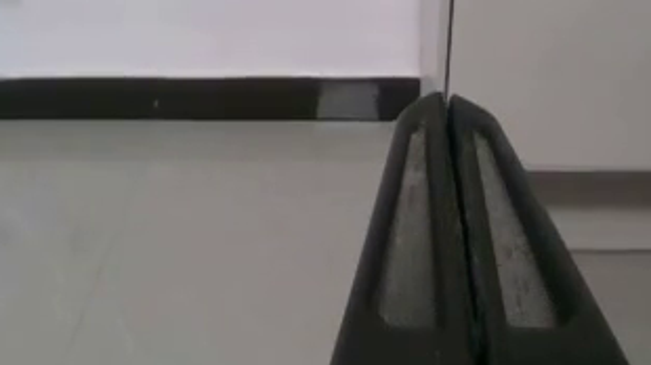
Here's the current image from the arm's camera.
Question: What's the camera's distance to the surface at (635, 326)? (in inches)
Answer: I'd say 25.7in.

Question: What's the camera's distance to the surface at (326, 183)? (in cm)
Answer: 81.2cm.

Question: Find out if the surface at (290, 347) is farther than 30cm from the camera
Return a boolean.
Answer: True

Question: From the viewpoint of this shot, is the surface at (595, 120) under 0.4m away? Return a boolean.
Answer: False

